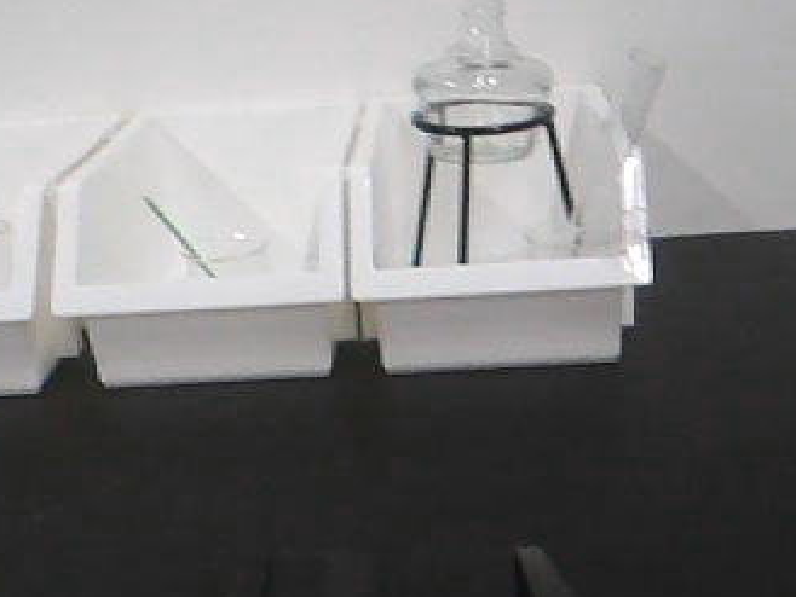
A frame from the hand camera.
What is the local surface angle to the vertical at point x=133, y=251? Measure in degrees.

6

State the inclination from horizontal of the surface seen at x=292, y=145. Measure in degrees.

85

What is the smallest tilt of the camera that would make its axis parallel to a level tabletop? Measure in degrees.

21

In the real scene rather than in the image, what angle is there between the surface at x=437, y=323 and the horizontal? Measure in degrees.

77

